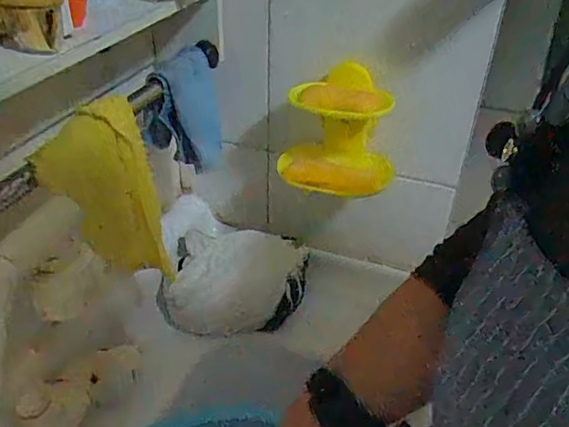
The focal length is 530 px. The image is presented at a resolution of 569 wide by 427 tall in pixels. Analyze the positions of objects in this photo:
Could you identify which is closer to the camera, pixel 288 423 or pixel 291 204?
pixel 288 423

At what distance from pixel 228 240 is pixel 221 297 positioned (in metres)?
0.074

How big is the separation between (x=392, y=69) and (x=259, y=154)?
20.6 centimetres

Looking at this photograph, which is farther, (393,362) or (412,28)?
(412,28)

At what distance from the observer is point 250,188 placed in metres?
0.746

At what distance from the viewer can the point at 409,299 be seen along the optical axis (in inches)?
18.12

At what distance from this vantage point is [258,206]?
77.0 cm

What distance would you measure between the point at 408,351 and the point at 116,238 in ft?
0.943

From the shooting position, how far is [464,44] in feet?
1.942

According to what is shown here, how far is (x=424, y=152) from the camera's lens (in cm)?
63.0

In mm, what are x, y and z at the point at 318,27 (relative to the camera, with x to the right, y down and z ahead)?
(44, -242, 685)

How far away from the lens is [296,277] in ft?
2.239

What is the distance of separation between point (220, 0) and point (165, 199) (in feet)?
0.996

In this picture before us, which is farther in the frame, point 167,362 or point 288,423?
point 167,362

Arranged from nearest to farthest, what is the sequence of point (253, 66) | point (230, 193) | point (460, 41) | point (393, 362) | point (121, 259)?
point (393, 362) → point (121, 259) → point (460, 41) → point (253, 66) → point (230, 193)

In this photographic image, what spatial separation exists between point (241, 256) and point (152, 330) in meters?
0.141

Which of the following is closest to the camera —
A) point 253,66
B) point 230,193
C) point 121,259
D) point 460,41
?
point 121,259

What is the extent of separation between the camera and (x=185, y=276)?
649 millimetres

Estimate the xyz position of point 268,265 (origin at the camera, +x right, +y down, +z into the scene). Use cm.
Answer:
(-2.1, 6.7, 68.2)

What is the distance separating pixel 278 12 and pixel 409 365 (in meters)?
0.424

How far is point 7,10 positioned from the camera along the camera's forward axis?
33.9 centimetres

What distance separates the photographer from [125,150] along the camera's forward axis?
0.462m

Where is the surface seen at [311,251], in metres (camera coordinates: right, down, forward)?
(0.036, 0.050, 0.701)
